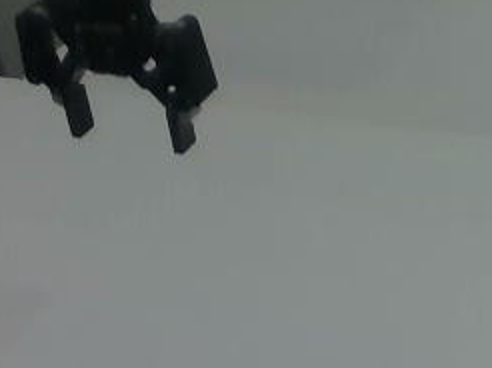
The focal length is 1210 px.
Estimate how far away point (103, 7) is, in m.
0.81
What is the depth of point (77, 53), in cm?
86.1
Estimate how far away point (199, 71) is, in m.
0.86
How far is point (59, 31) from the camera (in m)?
0.87
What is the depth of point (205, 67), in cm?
85.2
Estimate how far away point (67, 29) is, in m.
0.86
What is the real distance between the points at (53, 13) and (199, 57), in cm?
10.3
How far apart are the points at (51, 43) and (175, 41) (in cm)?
12.8
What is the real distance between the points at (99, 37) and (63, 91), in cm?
6.7
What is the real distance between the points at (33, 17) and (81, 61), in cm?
4.9
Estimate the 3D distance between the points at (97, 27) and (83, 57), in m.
0.03
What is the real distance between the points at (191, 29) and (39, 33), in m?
0.12
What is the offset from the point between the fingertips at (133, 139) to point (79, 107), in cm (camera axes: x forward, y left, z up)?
0.6, 4.2, 2.4
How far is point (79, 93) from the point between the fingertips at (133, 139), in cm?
5.4
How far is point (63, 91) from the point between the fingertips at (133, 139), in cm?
6.3
